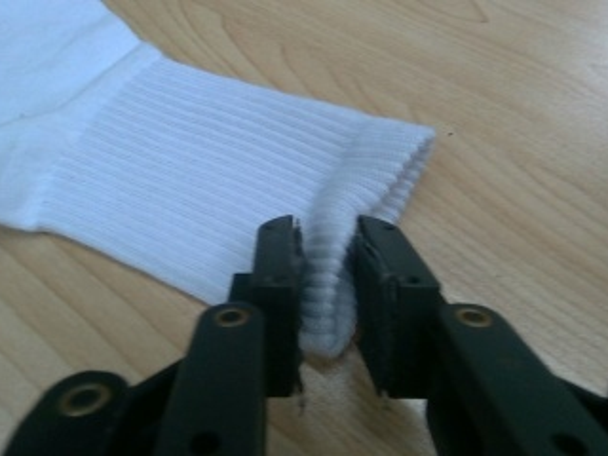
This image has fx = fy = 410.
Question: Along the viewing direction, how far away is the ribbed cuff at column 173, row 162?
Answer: 5.2 inches.

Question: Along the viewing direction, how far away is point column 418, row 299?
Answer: 2.8 inches.

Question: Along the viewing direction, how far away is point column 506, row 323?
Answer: 2.7 inches.

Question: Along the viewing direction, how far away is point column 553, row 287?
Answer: 4.3 inches.

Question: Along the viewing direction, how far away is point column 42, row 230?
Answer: 4.9 inches.

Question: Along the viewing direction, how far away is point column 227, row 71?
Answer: 5.8 inches.

